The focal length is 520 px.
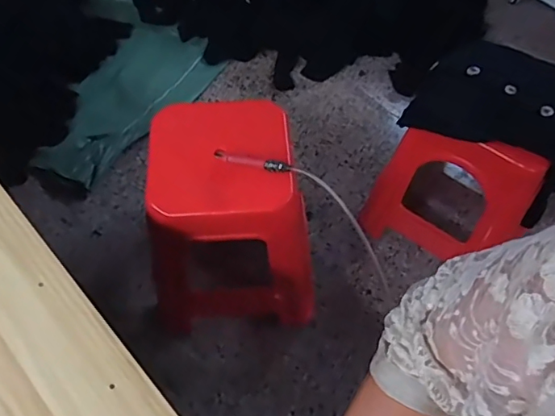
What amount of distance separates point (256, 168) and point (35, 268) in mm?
462

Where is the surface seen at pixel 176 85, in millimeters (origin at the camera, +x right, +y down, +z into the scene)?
(-352, -425, 1803)

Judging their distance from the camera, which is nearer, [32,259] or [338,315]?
[32,259]

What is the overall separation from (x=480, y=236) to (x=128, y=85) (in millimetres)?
1245

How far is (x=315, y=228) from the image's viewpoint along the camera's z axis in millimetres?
1552

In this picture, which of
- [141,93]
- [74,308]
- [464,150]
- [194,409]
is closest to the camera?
[74,308]

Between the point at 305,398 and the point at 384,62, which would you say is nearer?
the point at 305,398

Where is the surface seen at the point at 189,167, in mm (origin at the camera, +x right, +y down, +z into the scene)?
(-184, -86, 1089)

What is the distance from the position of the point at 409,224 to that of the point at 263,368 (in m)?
0.558

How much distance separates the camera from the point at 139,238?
1535mm

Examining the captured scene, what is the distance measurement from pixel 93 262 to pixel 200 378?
45.3 centimetres

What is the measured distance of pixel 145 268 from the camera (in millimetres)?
1491

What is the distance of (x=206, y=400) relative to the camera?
1.315m

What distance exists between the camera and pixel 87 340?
0.662 metres

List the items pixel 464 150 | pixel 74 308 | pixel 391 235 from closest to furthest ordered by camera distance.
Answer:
pixel 74 308 < pixel 464 150 < pixel 391 235

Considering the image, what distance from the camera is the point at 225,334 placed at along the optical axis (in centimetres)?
135.9

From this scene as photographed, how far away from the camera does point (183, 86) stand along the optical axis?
1818mm

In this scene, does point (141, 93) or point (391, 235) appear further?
point (141, 93)

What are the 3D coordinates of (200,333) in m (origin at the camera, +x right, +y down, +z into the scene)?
(-0.197, 0.321, 1.328)

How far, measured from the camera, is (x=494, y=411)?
0.998 ft

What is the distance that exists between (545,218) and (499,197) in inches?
16.92

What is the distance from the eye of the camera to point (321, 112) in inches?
71.23

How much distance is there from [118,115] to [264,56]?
1.881 ft
